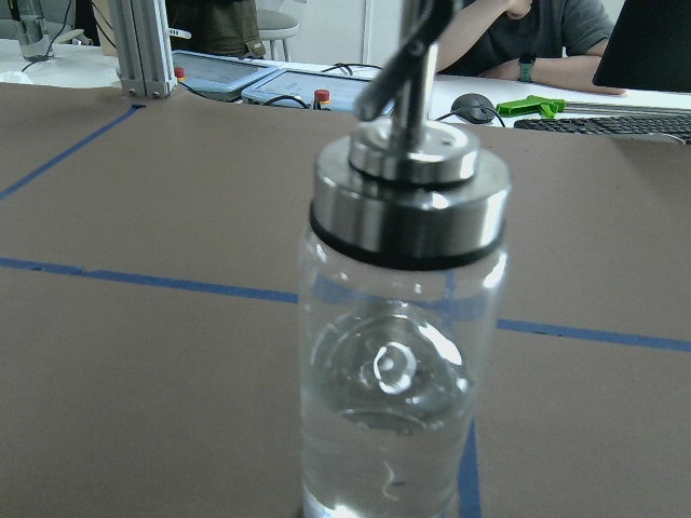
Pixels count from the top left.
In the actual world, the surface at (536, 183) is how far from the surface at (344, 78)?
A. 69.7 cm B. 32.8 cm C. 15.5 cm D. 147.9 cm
A

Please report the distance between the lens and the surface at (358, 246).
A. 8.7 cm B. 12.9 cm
B

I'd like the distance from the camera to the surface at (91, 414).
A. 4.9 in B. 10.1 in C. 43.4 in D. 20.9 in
B

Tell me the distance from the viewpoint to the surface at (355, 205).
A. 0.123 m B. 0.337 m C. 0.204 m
A

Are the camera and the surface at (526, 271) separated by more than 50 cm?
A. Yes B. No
B

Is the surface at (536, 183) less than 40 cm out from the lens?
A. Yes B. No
B

